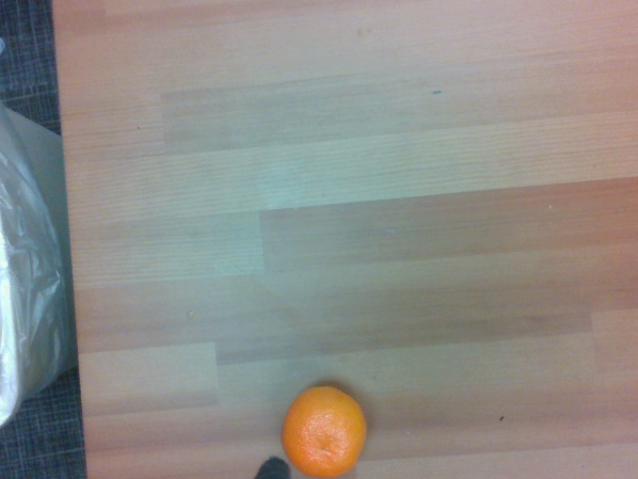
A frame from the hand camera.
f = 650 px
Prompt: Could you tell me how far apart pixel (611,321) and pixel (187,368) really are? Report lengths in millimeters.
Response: Looks like 286 millimeters.

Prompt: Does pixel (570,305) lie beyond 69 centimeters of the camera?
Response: No.

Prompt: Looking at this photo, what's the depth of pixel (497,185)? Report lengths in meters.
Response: Pixel (497,185) sits about 0.439 meters away.

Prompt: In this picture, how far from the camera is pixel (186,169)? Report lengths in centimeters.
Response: Its depth is about 44.7 centimeters.

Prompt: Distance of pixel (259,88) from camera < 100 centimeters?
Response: Yes.

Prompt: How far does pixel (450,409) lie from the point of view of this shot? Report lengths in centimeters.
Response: It's 43.7 centimeters away.

